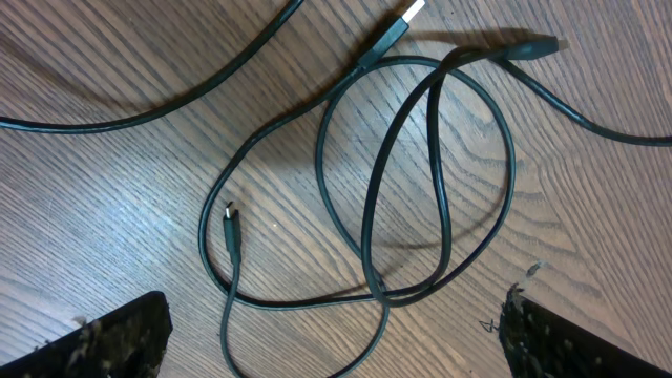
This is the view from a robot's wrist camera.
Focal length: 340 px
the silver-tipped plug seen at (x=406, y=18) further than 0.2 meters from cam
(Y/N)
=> N
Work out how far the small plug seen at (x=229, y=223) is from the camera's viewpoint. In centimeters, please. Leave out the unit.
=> 20.0
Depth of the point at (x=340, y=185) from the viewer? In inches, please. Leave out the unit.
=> 8.1
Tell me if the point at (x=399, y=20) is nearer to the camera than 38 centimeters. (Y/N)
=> Y
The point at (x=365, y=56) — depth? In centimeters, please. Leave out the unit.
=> 16.4
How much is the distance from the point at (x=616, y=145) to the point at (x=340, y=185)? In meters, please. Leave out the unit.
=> 0.180
